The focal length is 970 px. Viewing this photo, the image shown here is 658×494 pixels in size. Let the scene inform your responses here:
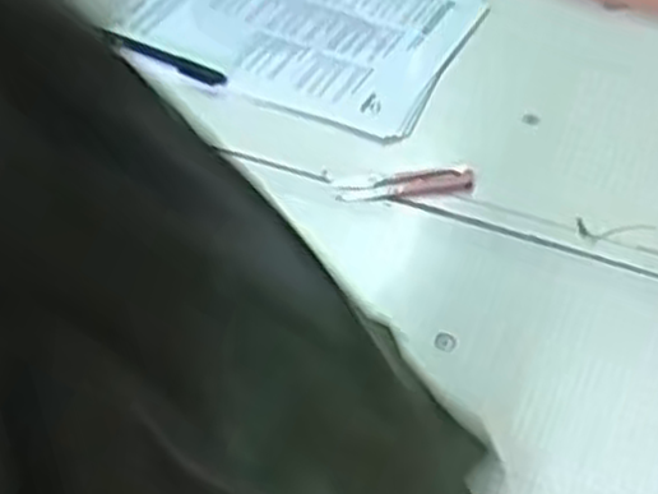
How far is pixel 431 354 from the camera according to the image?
2.035 feet

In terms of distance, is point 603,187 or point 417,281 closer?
point 417,281

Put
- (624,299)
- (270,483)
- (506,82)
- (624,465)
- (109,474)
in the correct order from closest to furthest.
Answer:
(109,474), (270,483), (624,465), (624,299), (506,82)

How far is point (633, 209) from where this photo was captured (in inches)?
29.98

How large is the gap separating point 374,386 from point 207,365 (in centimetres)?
8.2

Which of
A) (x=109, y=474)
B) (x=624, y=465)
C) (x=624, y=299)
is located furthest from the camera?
(x=624, y=299)

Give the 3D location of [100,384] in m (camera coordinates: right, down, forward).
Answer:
(-0.086, 0.052, 0.369)

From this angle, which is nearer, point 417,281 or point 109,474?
point 109,474

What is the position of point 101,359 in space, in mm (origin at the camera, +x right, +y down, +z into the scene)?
(-85, 42, 371)

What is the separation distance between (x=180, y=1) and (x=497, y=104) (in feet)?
0.95

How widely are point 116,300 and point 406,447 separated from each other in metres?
0.16

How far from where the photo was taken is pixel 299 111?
78.4 centimetres

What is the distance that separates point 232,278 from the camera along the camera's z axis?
1.329 feet

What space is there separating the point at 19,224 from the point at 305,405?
14.0 centimetres

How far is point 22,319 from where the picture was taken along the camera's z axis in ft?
1.15

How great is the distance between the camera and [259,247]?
1.345 feet

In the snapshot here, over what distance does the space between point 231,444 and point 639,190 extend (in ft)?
1.55

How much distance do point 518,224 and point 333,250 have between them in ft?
0.45

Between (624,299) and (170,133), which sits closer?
(170,133)

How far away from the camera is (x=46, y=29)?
0.35 m

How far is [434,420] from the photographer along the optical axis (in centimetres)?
48.2

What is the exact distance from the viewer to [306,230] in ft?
2.21

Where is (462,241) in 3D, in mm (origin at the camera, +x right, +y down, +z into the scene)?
(95, -4, 683)
